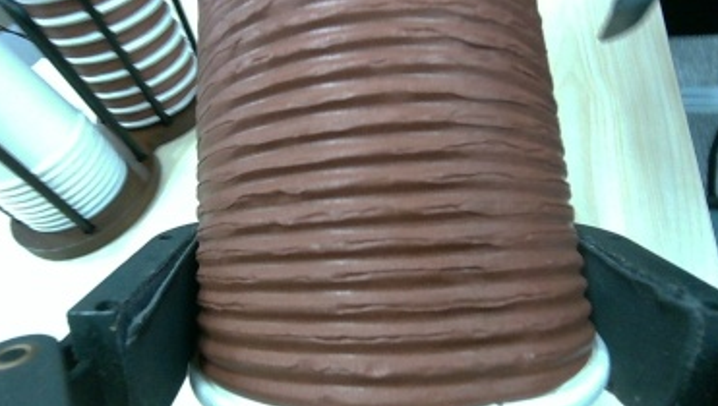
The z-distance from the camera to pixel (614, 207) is 229 mm.
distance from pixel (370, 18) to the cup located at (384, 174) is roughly 25 mm
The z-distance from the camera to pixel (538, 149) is 71 mm.
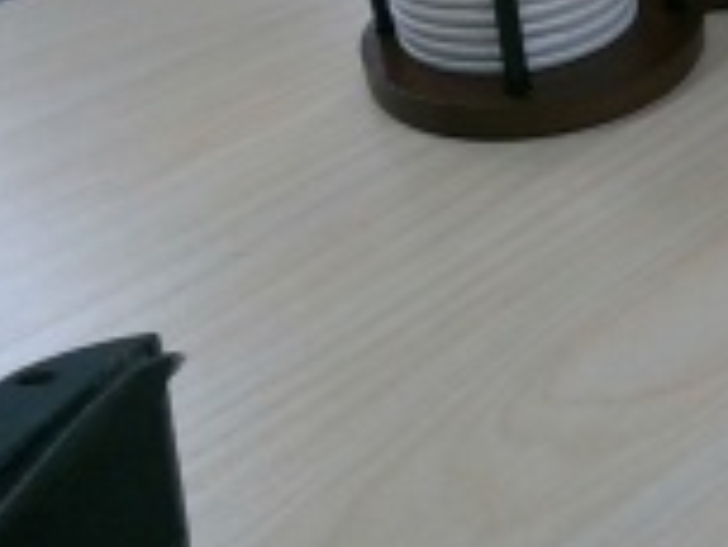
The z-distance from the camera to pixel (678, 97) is 288 mm.
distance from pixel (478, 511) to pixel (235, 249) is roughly 111 mm
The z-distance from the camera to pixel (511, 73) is 280 mm.
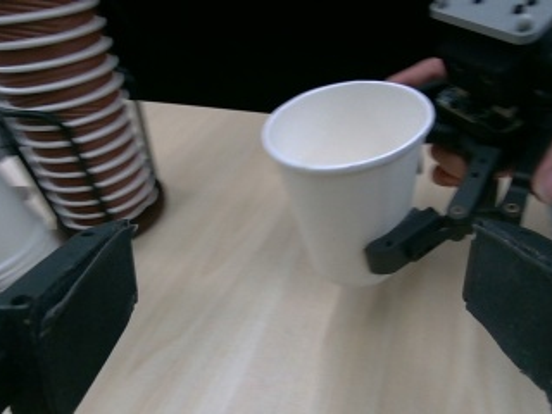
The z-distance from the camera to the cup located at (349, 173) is 155 mm.
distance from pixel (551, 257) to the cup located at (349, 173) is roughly 90 mm
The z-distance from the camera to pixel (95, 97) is 267 mm.
